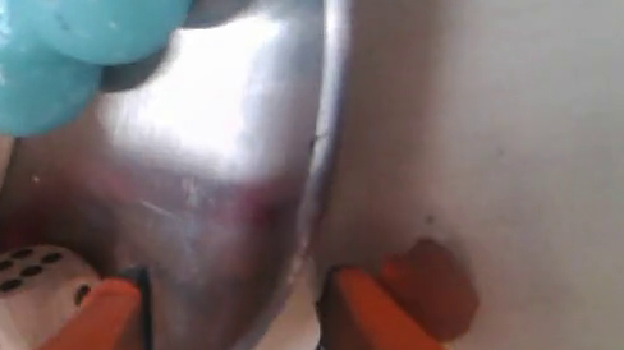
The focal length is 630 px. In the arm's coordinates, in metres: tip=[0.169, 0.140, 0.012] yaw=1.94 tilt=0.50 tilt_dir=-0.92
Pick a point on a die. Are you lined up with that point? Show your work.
Die: pixel (21, 295)
Spot straight below the gripper: (264, 278)
Offset right in the picture ≈ -0.049 m
Offset up in the picture ≈ -0.011 m
Picture right, in the arm's axes = (cos(yaw), sin(yaw)) = (cos(1.94), sin(1.94)) = (-0.361, 0.933)
Picture up, in the arm's axes = (-sin(yaw), cos(yaw)) = (-0.933, -0.361)
Move = offset right * picture right + offset up * picture up = -0.049 * (-0.361, 0.933) + (-0.011) * (-0.933, -0.361) = (0.028, -0.042) m
New position = tip + move = (0.169, 0.140) + (0.028, -0.042) = (0.197, 0.098) m
Distance to move = sqrt(0.028^2 + (-0.042)^2) = 0.050 m
Lined up (within 0.02 m)? 0.050 >= 0.02, so no
